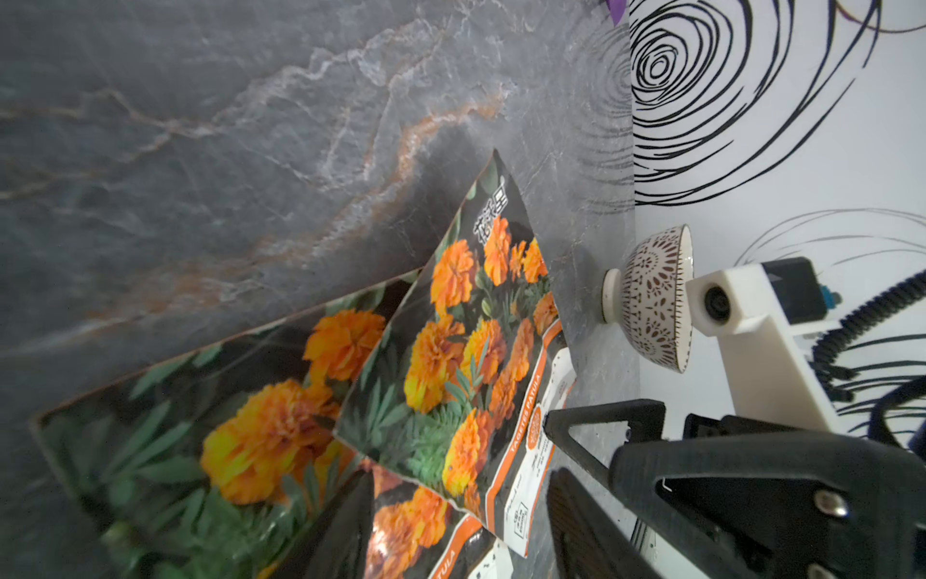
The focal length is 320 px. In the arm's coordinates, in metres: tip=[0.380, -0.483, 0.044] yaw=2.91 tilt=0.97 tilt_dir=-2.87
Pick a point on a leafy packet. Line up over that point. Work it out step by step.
Leafy packet: pixel (468, 372)
Spot straight below the gripper: (424, 458)
Error right in the image ≈ 0.023 m
Error up in the image ≈ 0.022 m
Image right, in the arm's axes = (cos(yaw), sin(yaw)) = (cos(2.91), sin(2.91)) = (-0.973, 0.230)
Image up, in the arm's axes = (-sin(yaw), cos(yaw)) = (-0.230, -0.973)
Move = error right × image right + error up × image up = 0.023 × (-0.973, 0.230) + 0.022 × (-0.230, -0.973) = (-0.027, -0.016) m
New position = tip + move = (0.380, -0.483) + (-0.027, -0.016) = (0.353, -0.499) m
Length of the move = √((-0.027)² + (-0.016)²) = 0.031 m
Lined up before moving (within 0.02 m)? 0.031 ≥ 0.02, so no
